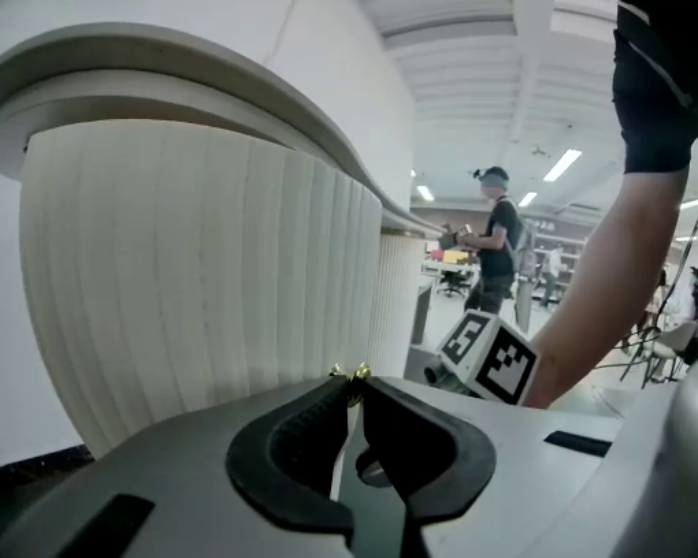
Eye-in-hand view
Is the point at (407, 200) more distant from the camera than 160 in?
No
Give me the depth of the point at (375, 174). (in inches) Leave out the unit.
59.4
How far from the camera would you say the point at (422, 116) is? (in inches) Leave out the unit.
95.3
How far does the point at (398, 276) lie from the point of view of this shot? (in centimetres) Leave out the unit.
76.6
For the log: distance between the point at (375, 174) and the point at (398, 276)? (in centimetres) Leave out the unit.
110.2
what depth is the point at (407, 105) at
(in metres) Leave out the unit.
1.907
